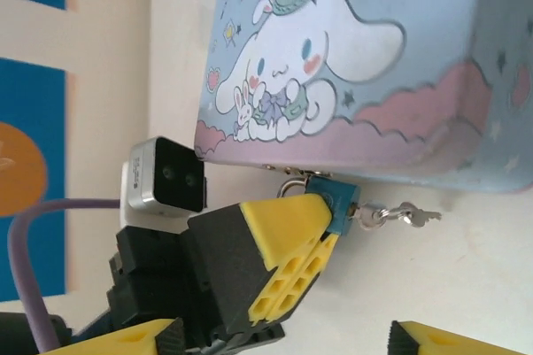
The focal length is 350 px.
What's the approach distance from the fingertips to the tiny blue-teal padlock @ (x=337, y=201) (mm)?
78 mm.
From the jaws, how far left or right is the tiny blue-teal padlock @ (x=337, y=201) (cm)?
Right 2.4 cm.
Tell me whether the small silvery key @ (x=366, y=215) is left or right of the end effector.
Right.
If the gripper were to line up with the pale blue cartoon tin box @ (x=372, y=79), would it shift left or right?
Right.
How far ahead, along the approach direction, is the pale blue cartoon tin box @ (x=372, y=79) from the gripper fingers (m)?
0.045 m.
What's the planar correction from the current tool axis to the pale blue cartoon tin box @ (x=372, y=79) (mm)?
Right 26 mm; up 61 mm.
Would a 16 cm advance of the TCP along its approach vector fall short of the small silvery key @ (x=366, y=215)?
No.
